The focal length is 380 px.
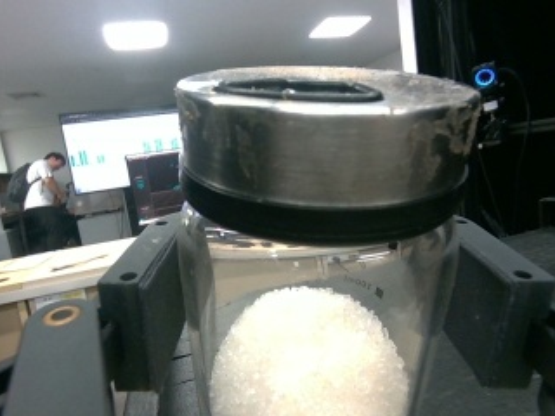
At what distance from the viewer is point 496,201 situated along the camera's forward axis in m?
1.236

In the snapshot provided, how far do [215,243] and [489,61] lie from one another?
1352 millimetres

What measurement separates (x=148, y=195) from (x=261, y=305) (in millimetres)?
1635

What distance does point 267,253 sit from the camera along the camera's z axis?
67 millimetres

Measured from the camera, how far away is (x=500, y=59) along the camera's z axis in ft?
3.698

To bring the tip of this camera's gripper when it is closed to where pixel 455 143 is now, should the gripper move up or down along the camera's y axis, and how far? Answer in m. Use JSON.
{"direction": "up", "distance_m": 0.019}

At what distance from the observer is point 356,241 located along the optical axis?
0.064m

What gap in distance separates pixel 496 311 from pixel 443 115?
1.71 inches

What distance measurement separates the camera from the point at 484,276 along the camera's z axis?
0.081m

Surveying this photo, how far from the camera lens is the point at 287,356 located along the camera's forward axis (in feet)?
0.239

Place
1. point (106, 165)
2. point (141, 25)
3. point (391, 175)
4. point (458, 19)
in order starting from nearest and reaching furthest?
1. point (391, 175)
2. point (458, 19)
3. point (141, 25)
4. point (106, 165)

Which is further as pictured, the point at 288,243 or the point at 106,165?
the point at 106,165

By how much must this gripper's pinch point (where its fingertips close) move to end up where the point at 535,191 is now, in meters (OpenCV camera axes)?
(0.767, -0.057, 1.015)

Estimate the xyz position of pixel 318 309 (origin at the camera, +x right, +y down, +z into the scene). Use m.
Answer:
(0.008, 0.019, 0.070)

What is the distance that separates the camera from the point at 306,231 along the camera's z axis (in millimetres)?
64

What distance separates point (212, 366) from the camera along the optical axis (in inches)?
3.19

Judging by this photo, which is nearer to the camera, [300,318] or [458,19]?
[300,318]

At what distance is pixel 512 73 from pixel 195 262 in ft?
4.249

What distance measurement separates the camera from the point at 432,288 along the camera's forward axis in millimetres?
74

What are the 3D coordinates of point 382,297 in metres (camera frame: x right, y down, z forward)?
(0.020, 0.017, 0.071)

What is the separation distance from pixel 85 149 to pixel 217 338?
12.284 ft

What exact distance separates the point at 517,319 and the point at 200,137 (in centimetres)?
7.1

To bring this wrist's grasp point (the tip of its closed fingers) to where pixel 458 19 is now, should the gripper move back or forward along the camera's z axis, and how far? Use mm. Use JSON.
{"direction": "forward", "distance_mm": 1051}

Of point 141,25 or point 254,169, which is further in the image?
point 141,25

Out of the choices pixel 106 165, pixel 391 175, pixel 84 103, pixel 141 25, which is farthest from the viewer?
pixel 84 103

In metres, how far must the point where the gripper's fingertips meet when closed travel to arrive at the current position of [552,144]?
1.226

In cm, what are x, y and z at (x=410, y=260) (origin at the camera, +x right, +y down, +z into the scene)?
(2.4, 1.0, 6.9)
